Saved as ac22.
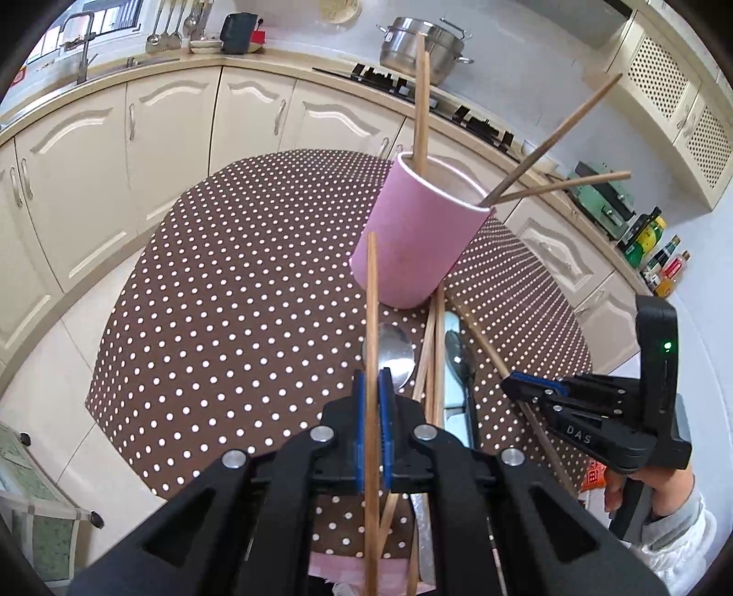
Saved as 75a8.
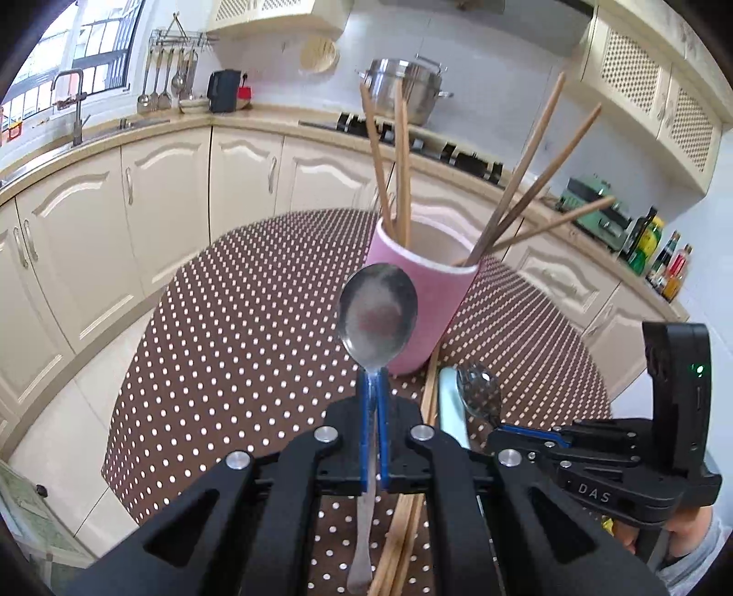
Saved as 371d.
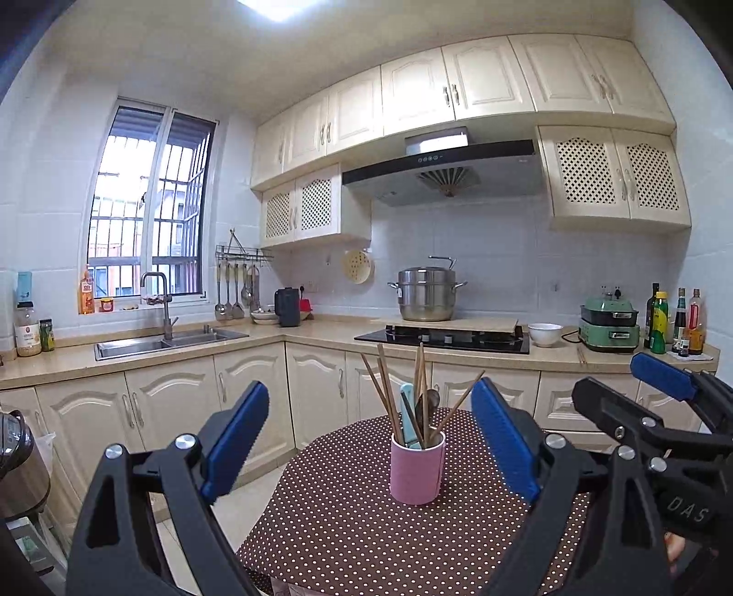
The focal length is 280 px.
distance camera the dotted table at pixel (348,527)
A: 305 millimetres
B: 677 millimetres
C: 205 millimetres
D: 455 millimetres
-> A
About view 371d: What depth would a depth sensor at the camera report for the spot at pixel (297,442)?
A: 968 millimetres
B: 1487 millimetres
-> B
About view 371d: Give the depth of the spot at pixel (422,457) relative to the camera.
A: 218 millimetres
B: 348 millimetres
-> B
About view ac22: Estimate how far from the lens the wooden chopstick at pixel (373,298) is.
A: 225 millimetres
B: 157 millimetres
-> B
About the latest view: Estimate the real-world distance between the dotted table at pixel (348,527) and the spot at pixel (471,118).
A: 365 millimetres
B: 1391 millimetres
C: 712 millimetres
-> B
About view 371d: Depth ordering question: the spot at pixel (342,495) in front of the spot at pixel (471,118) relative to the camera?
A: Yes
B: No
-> A
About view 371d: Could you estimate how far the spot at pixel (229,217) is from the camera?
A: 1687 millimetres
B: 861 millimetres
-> A
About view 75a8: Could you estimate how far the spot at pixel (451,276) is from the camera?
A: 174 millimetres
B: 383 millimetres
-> A
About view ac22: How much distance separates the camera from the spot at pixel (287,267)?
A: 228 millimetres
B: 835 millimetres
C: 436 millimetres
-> A
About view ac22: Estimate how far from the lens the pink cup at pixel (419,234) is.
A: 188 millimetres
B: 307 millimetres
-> A
